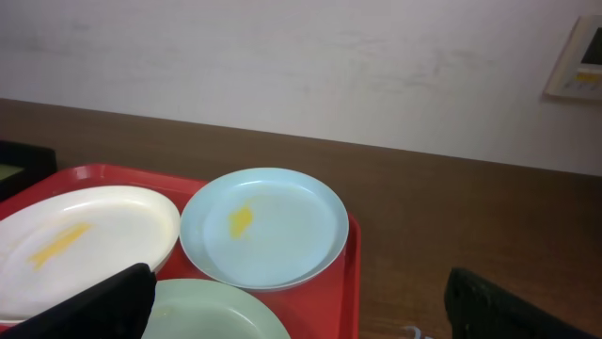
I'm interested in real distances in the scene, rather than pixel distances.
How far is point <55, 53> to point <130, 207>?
485mm
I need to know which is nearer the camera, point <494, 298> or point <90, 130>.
Point <494, 298>
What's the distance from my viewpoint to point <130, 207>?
375mm
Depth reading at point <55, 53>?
629mm
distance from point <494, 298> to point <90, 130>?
668mm
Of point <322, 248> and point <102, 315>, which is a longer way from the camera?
Point <322, 248>
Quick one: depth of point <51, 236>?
326mm
